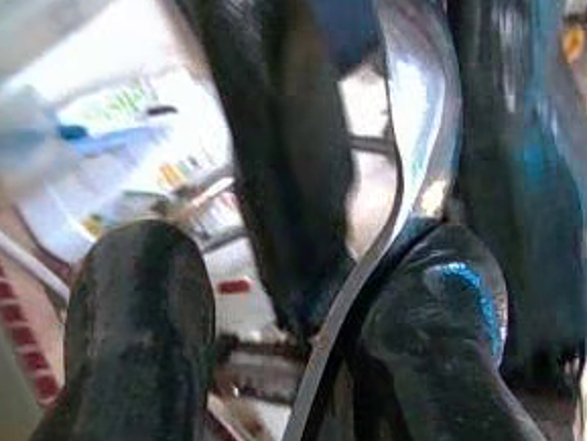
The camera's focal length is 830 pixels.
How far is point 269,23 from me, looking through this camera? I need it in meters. I'd estimate 0.12 meters.
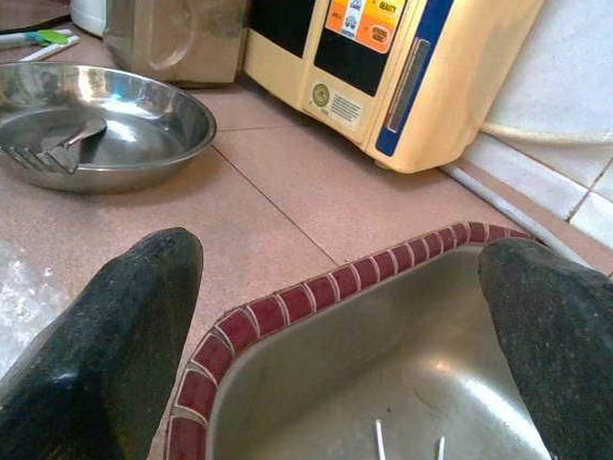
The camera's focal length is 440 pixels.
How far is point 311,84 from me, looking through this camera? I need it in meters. I'd estimate 0.37 meters.
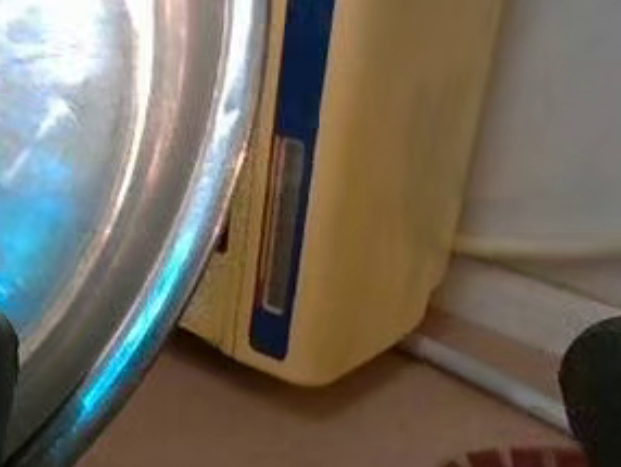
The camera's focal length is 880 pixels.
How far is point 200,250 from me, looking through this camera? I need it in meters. I'd estimate 0.10 meters.
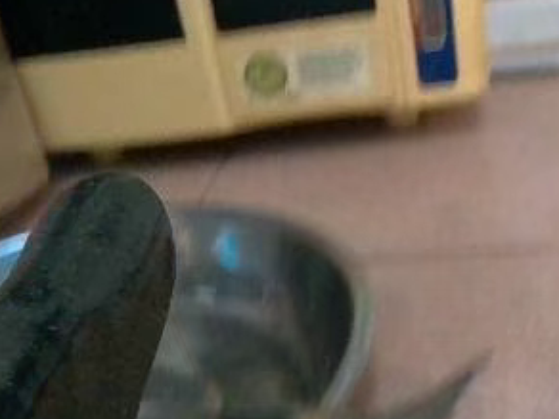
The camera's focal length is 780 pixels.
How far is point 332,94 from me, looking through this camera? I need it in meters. I'd estimate 0.35 meters.
